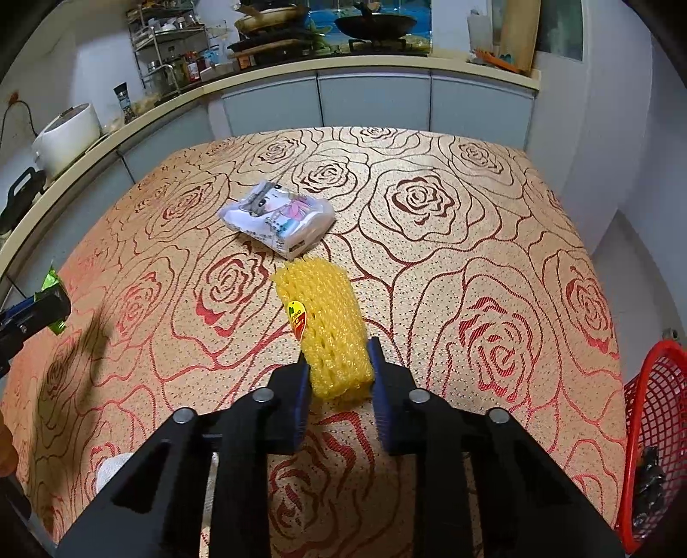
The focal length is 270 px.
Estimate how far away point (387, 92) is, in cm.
67.3
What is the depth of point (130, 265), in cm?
20.4
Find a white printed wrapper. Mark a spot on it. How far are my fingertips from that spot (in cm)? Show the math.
Where the fingertips would meet: pixel (343, 354), depth ≈ 12.9 cm
White printed wrapper: pixel (276, 218), depth ≈ 16.2 cm
Forward = object depth − fingertip depth = 16.2 − 12.9 = 3.3 cm
Right of the fingertips ≈ -4.2 cm
Down from the fingertips ≈ -7.7 cm
Distance = √(forward² + right² + down²) = √(3.3² + (-4.2)² + (-7.7)²) = 9.4 cm
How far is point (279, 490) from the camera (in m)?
0.090
